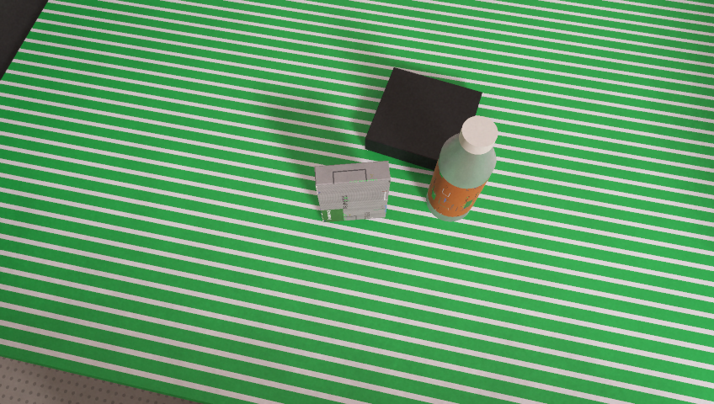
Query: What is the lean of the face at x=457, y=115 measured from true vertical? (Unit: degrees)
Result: 90
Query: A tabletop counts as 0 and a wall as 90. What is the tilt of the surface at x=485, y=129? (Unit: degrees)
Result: 0
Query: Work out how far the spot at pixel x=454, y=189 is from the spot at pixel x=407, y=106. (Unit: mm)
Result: 146
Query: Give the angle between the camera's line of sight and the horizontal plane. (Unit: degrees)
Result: 68
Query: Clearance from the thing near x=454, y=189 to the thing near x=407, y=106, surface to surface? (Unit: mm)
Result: 4
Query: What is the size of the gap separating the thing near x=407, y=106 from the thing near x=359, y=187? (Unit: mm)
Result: 56
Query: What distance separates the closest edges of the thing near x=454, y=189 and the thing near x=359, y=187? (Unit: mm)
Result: 48
